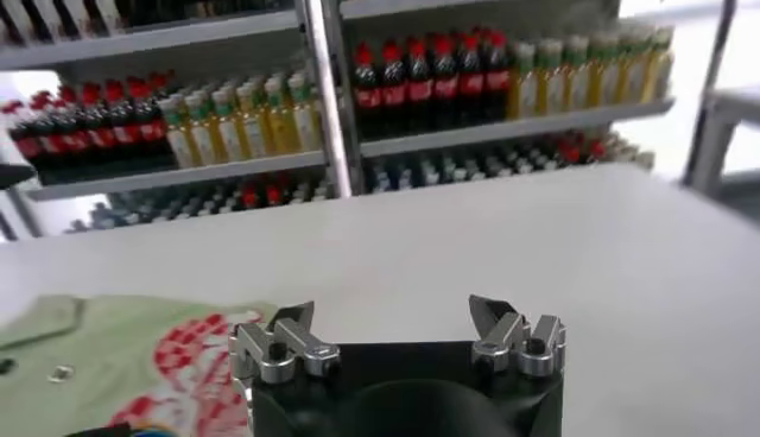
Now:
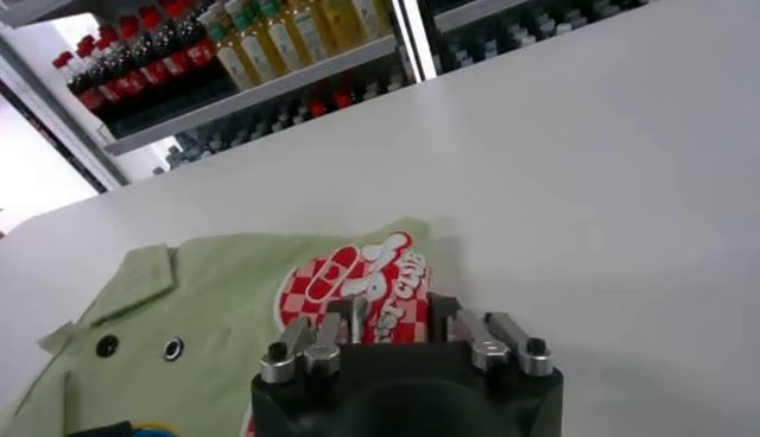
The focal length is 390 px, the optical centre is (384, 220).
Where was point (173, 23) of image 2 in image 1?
[134, 101]
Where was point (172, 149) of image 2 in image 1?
[99, 205]
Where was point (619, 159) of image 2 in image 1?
[411, 282]
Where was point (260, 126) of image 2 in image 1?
[194, 200]
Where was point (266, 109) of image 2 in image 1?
[203, 187]
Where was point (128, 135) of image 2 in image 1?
[57, 186]
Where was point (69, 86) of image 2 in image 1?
[10, 130]
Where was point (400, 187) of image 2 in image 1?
[273, 278]
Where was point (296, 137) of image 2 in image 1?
[211, 224]
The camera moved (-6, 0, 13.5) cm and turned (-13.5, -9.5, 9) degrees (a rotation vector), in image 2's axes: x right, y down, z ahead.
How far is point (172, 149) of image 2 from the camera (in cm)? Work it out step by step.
In image 1: (99, 205)
Lens distortion: small
With the camera's turn undone = (99, 205) rotated by (13.5, 9.5, -9) degrees = (177, 154)
Parallax in x = 177 - 172 = 5 px, too small to triangulate
Depth by eye: about 133.2 cm
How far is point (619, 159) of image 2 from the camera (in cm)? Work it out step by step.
In image 1: (411, 282)
Lens distortion: small
With the camera's turn undone = (411, 282) rotated by (13.5, 9.5, -9) degrees = (479, 180)
Parallax in x = 479 - 619 = -140 px
Pixels from centre = 479 - 384 = 95 px
Depth = (focal length * move right - pixels from centre * move ahead) / parallax = (390 * (-6) - 95 * 13.5) / (-140) = (-2340 - 1282.5) / (-140) = -3622.5 / (-140) = 25.9 cm
